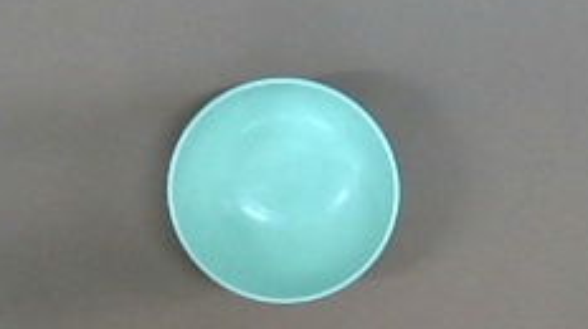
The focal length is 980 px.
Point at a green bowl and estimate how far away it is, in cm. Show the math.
Position in the image: (282, 175)
Edge pixels: (168, 191), (399, 191)
Span in the image = 399 - 168 = 231 px
Physical span ≈ 13.8 cm
Depth = focal length × physical span / span in the image = 980 × 13.8 / 231 = 58.5 cm
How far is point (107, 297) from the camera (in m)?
0.628
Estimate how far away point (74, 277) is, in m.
0.626
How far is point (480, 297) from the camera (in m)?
0.628
